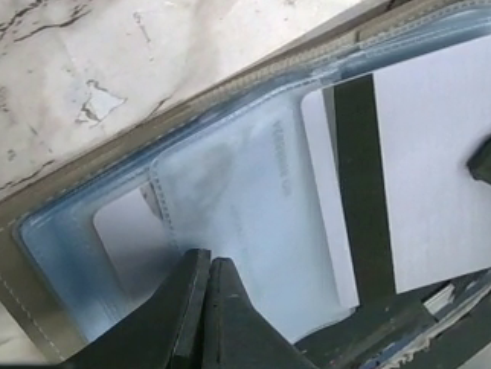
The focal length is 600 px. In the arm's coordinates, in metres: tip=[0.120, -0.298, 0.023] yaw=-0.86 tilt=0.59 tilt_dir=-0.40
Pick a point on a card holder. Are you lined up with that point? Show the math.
Card holder: at (231, 177)
Spot straight below the gripper: (179, 241)
Offset right in the image ≈ 0.010 m
Offset up in the image ≈ 0.021 m
Image right, in the arm's axes = (cos(yaw), sin(yaw)) = (cos(-0.86), sin(-0.86)) = (0.652, -0.758)
Image up, in the arm's axes = (-sin(yaw), cos(yaw)) = (0.758, 0.652)
Move = offset right * image right + offset up * image up = 0.010 * (0.652, -0.758) + 0.021 * (0.758, 0.652) = (0.022, 0.006) m
New position = tip + move = (0.120, -0.298) + (0.022, 0.006) = (0.142, -0.292) m
Distance to move = sqrt(0.022^2 + 0.006^2) = 0.023 m
Lined up (within 0.02 m)? 0.023 >= 0.02, so no
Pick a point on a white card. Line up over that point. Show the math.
White card: at (444, 101)
Spot straight below the gripper: (179, 241)
Offset right in the image ≈ 0.066 m
Offset up in the image ≈ 0.033 m
Image right, in the arm's axes = (cos(yaw), sin(yaw)) = (cos(-0.86), sin(-0.86)) = (0.652, -0.758)
Image up, in the arm's axes = (-sin(yaw), cos(yaw)) = (0.758, 0.652)
Move = offset right * image right + offset up * image up = 0.066 * (0.652, -0.758) + 0.033 * (0.758, 0.652) = (0.068, -0.029) m
New position = tip + move = (0.120, -0.298) + (0.068, -0.029) = (0.188, -0.327) m
Distance to move = sqrt(0.068^2 + (-0.029)^2) = 0.074 m
Already lined up (within 0.02 m)? 0.074 >= 0.02, so no
